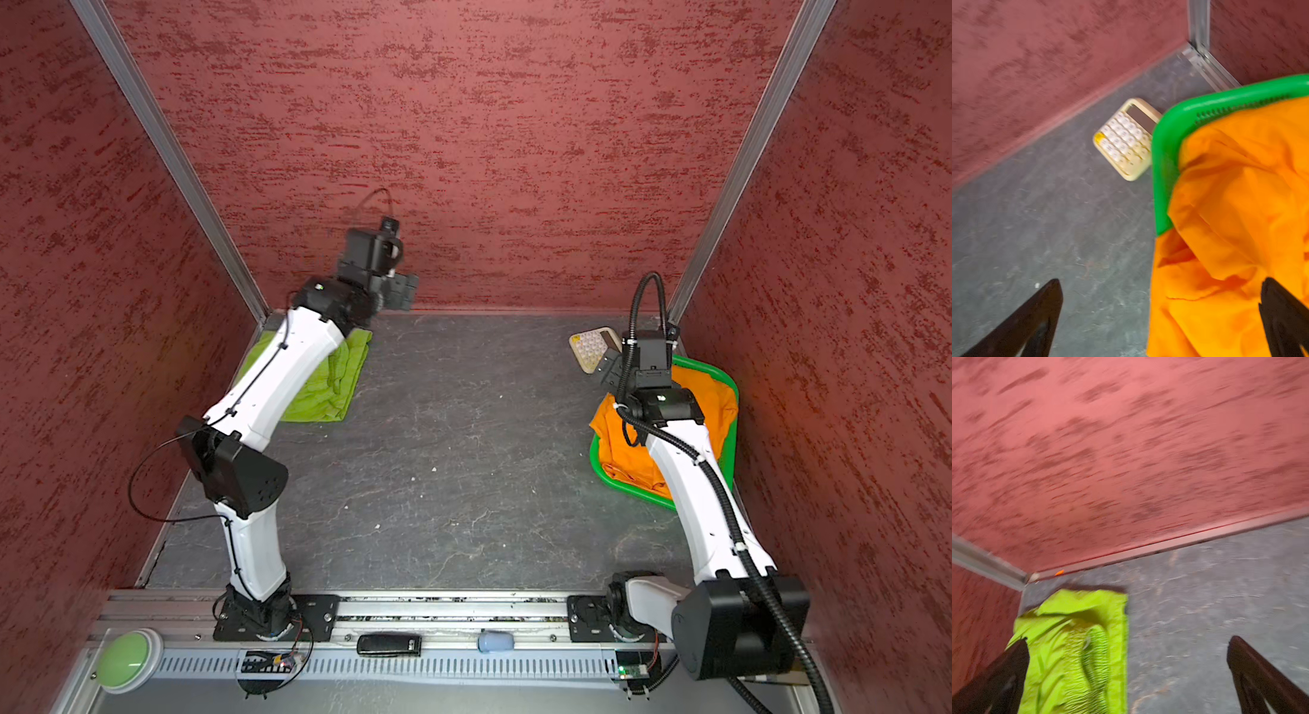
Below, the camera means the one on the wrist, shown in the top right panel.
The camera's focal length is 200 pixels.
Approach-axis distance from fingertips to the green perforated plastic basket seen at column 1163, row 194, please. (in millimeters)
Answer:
Something like 153 millimeters.
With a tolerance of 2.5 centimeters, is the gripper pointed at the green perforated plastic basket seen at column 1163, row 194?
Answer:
no
